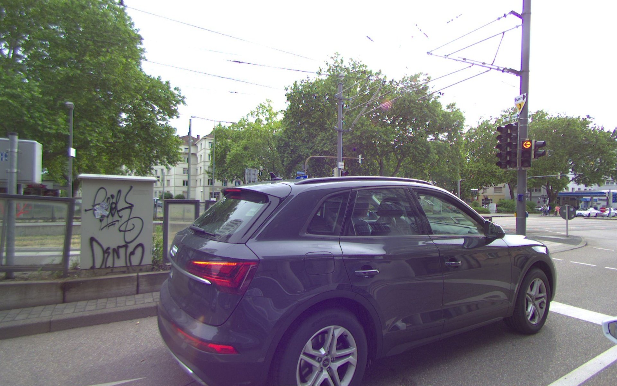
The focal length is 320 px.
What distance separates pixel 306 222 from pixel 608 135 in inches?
3306

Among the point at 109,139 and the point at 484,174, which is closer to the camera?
the point at 109,139

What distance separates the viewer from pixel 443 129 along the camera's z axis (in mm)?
42252

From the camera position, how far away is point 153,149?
33225 millimetres

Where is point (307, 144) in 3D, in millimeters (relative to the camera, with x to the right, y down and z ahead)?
(-535, -6975, 45144)

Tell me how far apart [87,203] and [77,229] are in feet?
1.04

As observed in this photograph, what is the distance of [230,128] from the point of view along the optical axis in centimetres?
6781

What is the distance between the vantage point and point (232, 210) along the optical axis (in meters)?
3.07

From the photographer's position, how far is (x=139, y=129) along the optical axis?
29.8 meters

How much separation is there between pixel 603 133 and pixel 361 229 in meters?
84.3

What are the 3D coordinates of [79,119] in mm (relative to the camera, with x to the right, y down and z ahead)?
(-17515, -5484, 23978)

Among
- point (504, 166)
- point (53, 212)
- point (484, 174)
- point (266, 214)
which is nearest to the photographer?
point (266, 214)

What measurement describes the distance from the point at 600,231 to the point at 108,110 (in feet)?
107

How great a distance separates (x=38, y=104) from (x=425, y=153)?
36684 millimetres

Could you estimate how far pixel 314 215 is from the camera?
2427 millimetres

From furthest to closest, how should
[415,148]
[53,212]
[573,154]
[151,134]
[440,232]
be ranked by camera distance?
[573,154], [415,148], [151,134], [53,212], [440,232]

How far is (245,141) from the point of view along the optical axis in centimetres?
5466

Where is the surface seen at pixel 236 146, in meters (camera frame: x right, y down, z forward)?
(-12.37, -7.76, 52.93)

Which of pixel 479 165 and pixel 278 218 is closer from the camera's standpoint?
pixel 278 218

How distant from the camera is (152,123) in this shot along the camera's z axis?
31255mm

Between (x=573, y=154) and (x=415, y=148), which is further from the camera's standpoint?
(x=573, y=154)

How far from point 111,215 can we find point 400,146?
37429mm

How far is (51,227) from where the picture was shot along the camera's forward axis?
34.6 feet
